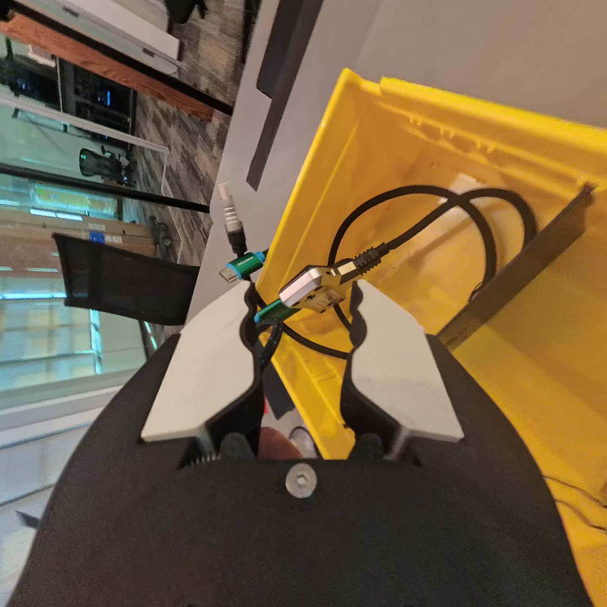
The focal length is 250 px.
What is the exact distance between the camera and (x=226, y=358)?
8.1 centimetres

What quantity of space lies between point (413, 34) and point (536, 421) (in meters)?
0.330

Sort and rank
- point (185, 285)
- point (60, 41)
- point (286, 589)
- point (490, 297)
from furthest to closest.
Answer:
point (60, 41), point (185, 285), point (490, 297), point (286, 589)

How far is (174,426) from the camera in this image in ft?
0.204

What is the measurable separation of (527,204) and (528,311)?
0.229 feet

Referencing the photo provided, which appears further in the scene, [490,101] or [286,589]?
[490,101]

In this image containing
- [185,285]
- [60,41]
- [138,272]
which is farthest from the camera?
[60,41]

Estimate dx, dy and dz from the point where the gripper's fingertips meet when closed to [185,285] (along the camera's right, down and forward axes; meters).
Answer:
(-0.450, -0.058, 0.828)

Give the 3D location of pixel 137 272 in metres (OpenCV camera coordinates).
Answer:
(-0.582, -0.108, 0.895)

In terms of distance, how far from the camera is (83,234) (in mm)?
2928

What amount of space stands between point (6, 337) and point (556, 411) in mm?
6379

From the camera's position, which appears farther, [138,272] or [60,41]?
[60,41]

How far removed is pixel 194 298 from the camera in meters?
0.750

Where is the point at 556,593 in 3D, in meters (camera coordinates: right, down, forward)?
(0.039, 0.045, 0.039)

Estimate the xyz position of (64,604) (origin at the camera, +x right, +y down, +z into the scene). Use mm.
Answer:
(-35, 44, 37)

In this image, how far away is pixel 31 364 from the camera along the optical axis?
4.025 metres

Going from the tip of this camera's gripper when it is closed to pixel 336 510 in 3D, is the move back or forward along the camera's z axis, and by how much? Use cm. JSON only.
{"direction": "back", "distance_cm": 9.8}

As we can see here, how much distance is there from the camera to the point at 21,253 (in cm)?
269.7

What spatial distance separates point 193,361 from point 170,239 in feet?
12.998

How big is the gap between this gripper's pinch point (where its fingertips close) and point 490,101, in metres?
0.199

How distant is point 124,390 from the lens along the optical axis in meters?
0.071

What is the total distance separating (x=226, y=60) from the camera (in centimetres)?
204.8

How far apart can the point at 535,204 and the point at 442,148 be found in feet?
0.229

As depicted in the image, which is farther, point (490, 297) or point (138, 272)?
point (138, 272)

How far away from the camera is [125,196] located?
1.418m

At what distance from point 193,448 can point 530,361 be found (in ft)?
0.694

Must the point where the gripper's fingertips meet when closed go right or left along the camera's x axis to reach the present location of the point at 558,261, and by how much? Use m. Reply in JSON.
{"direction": "right", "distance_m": 0.159}
